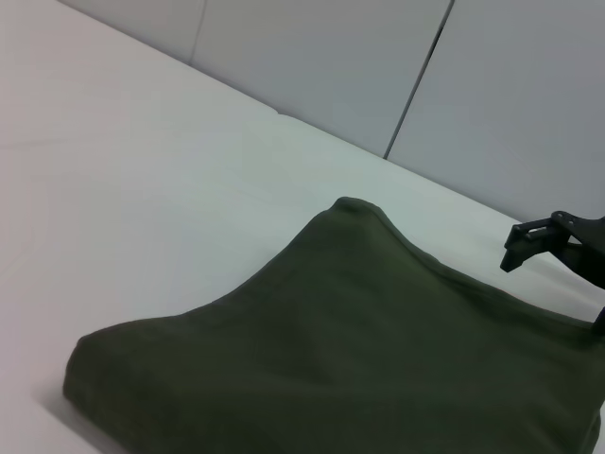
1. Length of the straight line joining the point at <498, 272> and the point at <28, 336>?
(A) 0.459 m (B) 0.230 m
(A) 0.459 m
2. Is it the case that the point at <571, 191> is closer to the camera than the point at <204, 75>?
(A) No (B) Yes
(B) Yes
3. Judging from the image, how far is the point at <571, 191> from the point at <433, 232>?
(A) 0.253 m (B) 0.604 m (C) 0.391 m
(A) 0.253 m
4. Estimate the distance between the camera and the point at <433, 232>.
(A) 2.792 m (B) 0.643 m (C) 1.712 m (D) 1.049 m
(B) 0.643 m
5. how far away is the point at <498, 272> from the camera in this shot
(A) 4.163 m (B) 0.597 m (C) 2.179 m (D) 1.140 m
(B) 0.597 m
